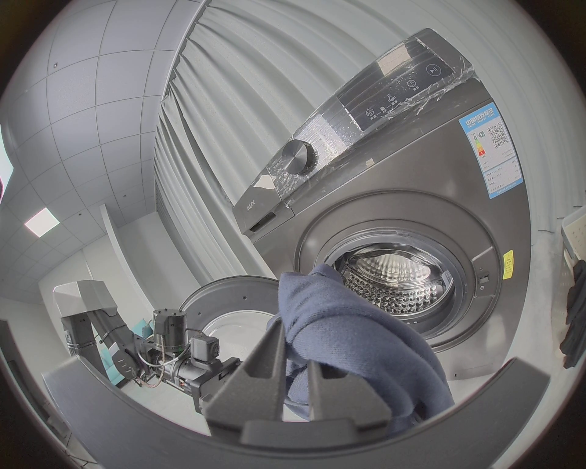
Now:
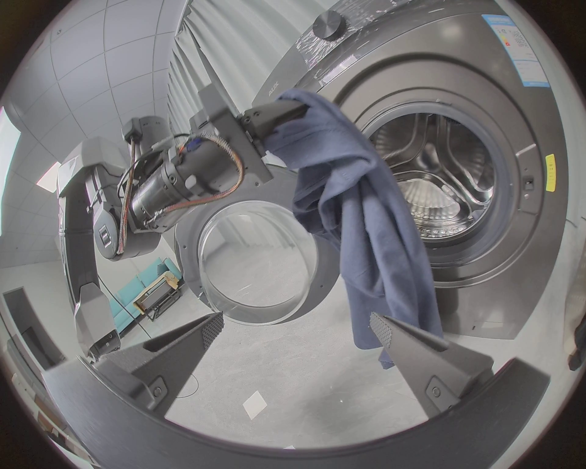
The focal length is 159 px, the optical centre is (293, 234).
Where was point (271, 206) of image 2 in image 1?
[259, 315]
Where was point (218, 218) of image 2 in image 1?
[213, 327]
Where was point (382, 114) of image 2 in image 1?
[347, 243]
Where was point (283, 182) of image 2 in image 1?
[267, 294]
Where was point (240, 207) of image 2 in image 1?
[232, 317]
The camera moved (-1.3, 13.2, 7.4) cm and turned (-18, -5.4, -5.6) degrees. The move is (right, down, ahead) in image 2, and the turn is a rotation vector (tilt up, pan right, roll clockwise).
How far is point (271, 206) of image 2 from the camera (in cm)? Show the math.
In image 1: (259, 315)
Lens distortion: too large to triangulate
Depth ≈ 34.6 cm
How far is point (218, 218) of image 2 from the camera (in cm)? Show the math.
In image 1: (213, 327)
Lens distortion: too large to triangulate
Depth ≈ 33.6 cm
